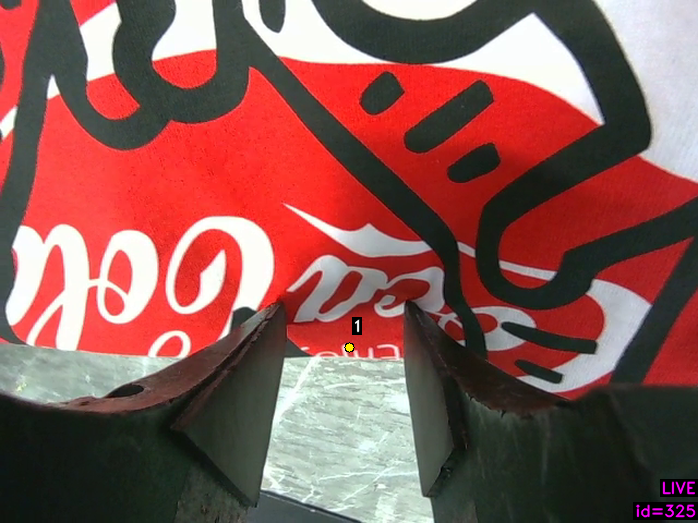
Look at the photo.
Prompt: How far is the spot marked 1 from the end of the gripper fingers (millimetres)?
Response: 13 mm

